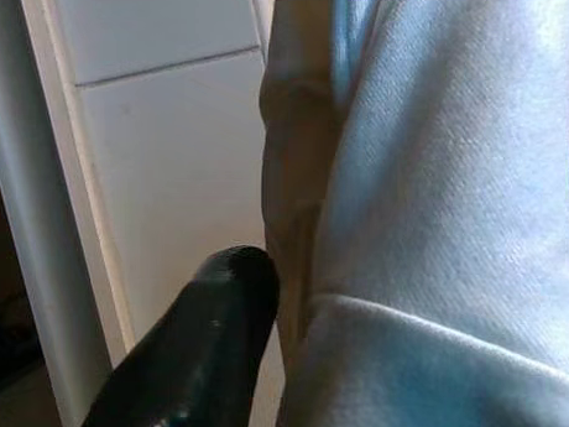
distance to the white panel at (155, 108) minus distance to the spot at (463, 206): 30.4cm
the cloth at (452, 233) camera range: 5.5cm
deeper of the spot at (421, 329) and the spot at (245, 331): The spot at (245, 331)
the spot at (68, 82) z distance from camera: 37.5cm
range to the spot at (333, 215): 6.7cm
real distance the spot at (245, 331) to the white panel at (155, 108): 31.0cm
the spot at (359, 68) distance from lens: 7.4cm
